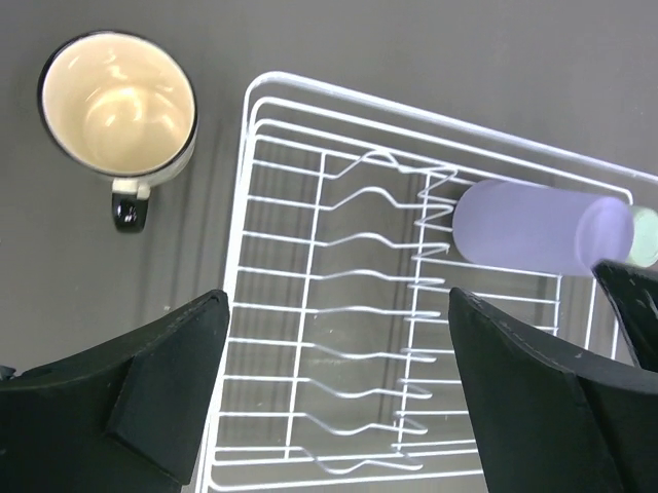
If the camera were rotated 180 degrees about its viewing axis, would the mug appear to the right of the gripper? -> yes
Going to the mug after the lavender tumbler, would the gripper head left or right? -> left
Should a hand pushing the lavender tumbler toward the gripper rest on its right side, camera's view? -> yes
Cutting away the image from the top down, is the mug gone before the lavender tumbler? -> yes
